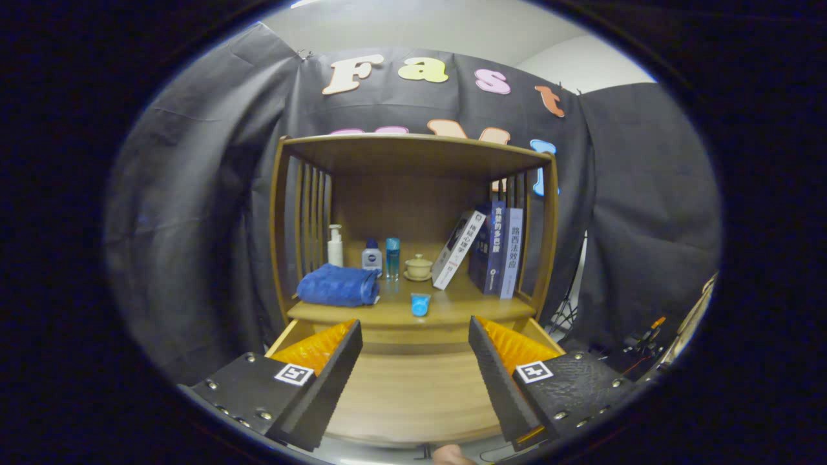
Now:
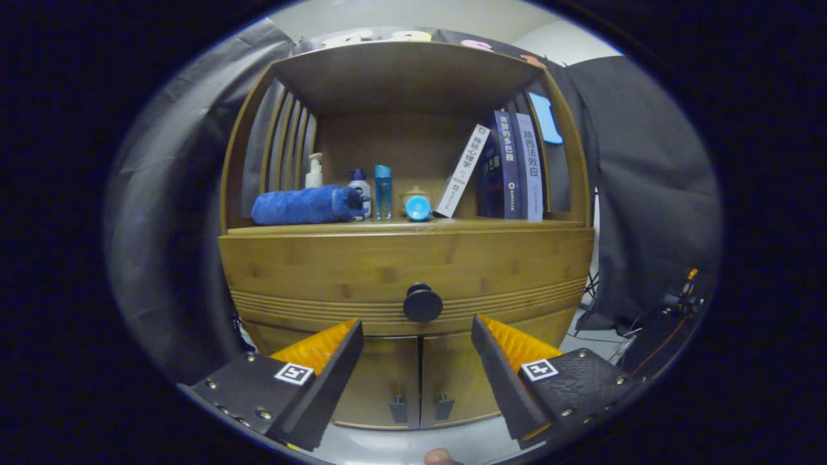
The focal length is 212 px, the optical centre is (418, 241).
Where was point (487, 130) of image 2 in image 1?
[483, 217]
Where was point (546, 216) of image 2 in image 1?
[515, 295]
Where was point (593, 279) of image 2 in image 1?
[572, 310]
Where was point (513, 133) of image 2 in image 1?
[503, 226]
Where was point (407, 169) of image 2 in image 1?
[412, 231]
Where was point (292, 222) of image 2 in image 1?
[332, 304]
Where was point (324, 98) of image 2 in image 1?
[337, 164]
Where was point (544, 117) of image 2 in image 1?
hidden
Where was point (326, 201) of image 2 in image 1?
[357, 295]
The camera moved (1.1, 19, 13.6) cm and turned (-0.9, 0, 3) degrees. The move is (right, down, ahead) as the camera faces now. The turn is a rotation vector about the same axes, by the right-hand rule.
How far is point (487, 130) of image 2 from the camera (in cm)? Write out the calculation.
Match in image 1: (483, 217)
Lens distortion: too large to triangulate
Estimated depth ≈ 39.0 cm
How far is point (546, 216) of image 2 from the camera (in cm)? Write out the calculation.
Match in image 1: (515, 295)
Lens distortion: too large to triangulate
Estimated depth ≈ 35.2 cm
